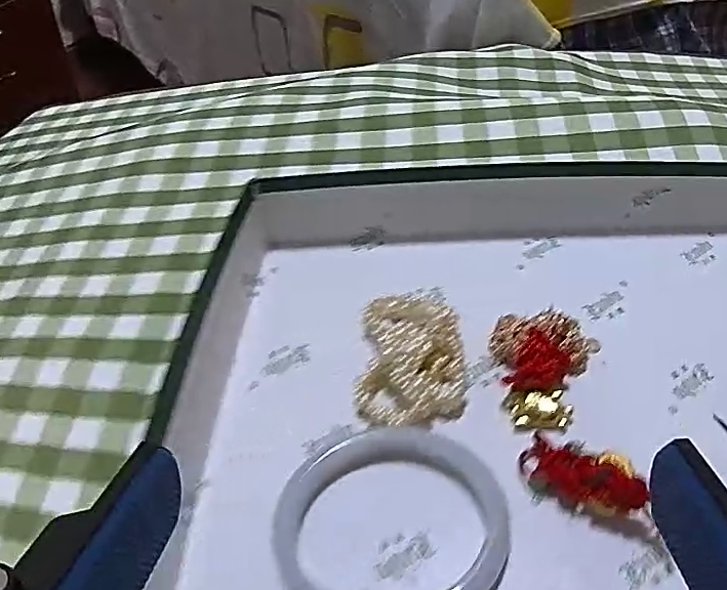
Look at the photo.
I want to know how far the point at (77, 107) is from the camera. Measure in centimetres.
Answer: ~52.1 cm.
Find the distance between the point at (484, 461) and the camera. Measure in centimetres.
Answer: ~18.3 cm.
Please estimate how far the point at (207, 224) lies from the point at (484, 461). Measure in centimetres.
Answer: ~19.2 cm.
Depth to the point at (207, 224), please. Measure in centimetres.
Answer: ~31.1 cm.
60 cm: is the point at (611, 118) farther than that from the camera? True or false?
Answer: False.
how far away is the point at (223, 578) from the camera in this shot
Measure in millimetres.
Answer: ~173 mm.
